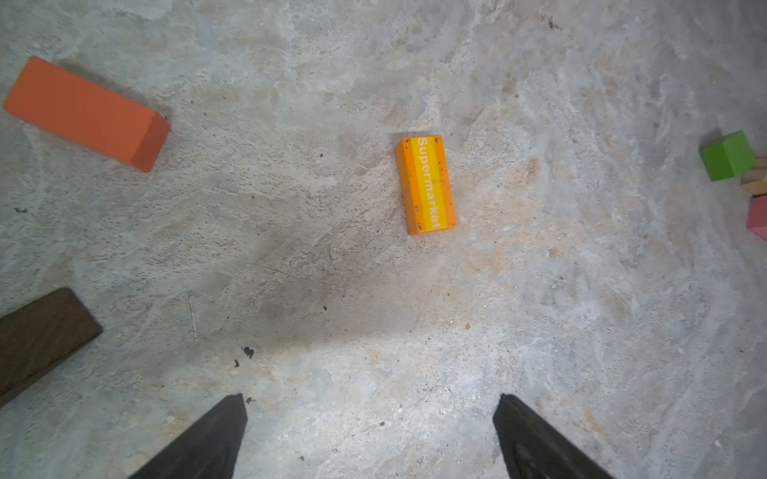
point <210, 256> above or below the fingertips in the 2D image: above
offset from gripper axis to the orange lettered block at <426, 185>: 3.8 centimetres to the right, 4.8 centimetres up
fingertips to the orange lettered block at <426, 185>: 12.7 centimetres
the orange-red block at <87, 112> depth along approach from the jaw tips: 9.5 centimetres
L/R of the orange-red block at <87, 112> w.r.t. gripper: left
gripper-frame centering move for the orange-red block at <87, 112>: 14.4 centimetres to the left, 8.8 centimetres up
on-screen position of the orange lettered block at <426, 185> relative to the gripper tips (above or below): above
